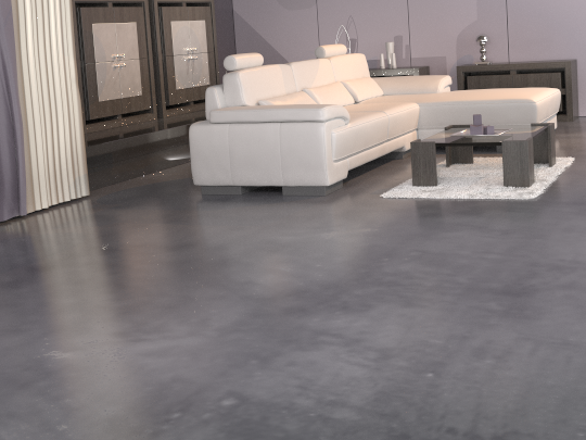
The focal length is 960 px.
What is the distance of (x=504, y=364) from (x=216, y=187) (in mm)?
3476

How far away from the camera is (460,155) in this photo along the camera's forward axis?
21.4 ft

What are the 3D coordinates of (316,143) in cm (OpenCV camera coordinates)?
(14, -45, 565)

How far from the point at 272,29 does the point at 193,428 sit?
814 centimetres

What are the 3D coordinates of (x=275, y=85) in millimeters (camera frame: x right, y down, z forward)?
(-122, -914, 6482)

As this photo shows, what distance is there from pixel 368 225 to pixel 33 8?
8.24 ft

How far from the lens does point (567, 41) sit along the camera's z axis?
899 centimetres

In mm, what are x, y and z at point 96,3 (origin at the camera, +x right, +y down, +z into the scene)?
(-1606, -1757, 7736)

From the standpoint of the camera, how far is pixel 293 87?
674 centimetres

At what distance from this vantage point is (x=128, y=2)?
7952 mm

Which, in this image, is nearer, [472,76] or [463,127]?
[463,127]

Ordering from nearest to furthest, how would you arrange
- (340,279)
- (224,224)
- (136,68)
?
(340,279)
(224,224)
(136,68)

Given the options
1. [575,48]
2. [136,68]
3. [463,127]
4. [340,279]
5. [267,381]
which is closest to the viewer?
[267,381]

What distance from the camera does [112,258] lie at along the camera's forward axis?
14.7 feet

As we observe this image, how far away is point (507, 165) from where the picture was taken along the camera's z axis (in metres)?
5.51

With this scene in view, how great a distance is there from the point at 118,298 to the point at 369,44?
6.54 m

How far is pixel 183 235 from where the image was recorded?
4887 mm

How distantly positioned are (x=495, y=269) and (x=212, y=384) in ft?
4.80

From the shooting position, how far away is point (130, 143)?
22.8 ft

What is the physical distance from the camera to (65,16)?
598 cm

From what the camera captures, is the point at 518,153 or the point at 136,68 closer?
the point at 518,153

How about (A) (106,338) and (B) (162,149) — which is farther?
(B) (162,149)

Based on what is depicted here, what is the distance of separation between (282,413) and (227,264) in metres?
1.70
